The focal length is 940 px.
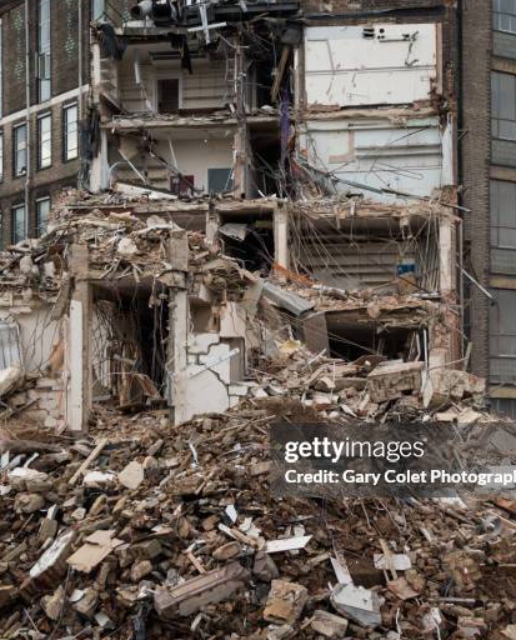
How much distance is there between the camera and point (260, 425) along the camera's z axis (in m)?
10.8

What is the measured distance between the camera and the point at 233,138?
25.3 meters

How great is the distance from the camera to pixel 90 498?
9878 mm

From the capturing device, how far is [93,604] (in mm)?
8285

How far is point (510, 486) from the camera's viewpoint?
453 inches

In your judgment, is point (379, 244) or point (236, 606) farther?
point (379, 244)

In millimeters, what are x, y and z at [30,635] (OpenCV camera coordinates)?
(-1991, 2763, 8198)

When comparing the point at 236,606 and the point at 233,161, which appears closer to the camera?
the point at 236,606

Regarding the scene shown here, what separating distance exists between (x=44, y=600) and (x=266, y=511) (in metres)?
2.24

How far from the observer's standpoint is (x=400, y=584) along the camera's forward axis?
8555 millimetres

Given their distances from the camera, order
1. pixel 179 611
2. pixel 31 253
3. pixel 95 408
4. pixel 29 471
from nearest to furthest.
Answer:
1. pixel 179 611
2. pixel 29 471
3. pixel 95 408
4. pixel 31 253

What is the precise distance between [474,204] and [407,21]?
17.5 feet

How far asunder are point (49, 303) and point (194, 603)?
322 inches

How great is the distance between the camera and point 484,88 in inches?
1051

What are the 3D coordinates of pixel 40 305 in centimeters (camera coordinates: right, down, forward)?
(-353, -23, 1529)

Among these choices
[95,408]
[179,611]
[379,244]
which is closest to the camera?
[179,611]

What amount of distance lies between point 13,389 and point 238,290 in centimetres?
374

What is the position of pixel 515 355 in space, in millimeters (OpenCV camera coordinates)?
(7255, 1003, 26233)

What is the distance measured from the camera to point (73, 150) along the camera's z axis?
34909 mm

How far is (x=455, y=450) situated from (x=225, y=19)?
16498mm

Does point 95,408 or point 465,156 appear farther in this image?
point 465,156

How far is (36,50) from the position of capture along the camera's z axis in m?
37.1

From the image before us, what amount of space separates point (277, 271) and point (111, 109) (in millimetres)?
8069
